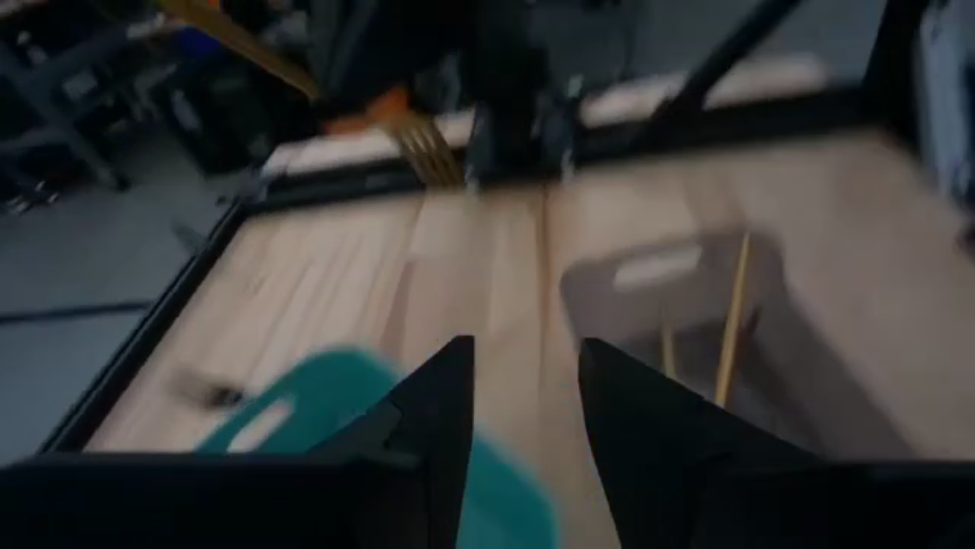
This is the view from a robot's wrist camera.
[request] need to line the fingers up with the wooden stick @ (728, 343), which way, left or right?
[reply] The answer is right.
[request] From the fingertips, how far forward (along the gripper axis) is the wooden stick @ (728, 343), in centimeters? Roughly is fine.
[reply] 16 centimeters from the fingertips.
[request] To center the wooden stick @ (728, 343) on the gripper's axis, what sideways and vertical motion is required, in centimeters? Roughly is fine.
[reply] Go 13 centimeters to the right and 8 centimeters down.
